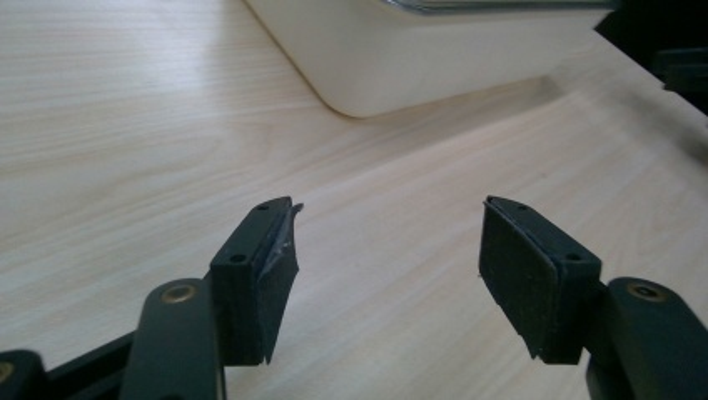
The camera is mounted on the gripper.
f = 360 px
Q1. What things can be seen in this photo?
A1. A pale container with rounded corners, two black gripper fingers and a dark object at the right edge are seen over a light wood-grain surface.

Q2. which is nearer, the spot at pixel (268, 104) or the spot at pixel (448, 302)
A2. spot at pixel (448, 302)

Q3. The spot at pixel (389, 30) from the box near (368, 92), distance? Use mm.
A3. 41

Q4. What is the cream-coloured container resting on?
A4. A light wood-grain surface

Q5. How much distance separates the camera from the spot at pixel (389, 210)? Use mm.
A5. 199

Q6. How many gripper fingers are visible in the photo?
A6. There are two gripper fingers.

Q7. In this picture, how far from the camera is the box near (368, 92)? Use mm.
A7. 210

